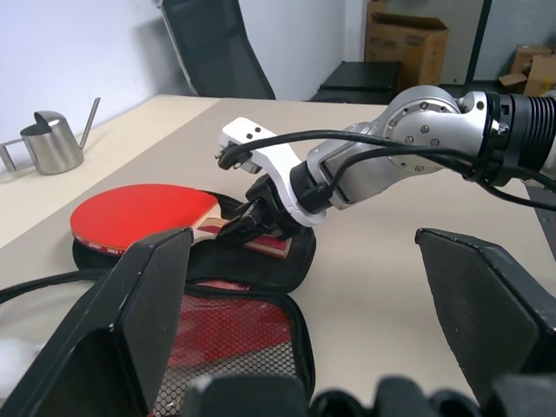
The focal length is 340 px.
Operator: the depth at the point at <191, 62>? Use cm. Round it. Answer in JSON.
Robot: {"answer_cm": 86}
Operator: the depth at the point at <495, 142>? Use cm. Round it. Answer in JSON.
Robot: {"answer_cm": 23}
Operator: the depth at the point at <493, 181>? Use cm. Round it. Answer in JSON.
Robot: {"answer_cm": 24}
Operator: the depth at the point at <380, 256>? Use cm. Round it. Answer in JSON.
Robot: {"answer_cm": 34}
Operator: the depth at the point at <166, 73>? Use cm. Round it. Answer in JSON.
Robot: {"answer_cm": 90}
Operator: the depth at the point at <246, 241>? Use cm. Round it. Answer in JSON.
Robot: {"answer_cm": 33}
